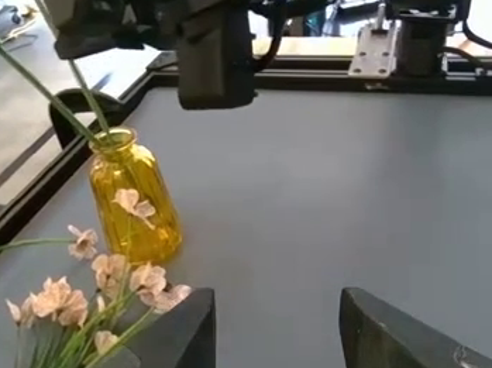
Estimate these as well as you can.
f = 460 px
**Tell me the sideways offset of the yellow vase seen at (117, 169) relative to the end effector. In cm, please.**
Left: 10.1 centimeters.

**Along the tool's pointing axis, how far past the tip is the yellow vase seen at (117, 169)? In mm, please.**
245 millimeters.

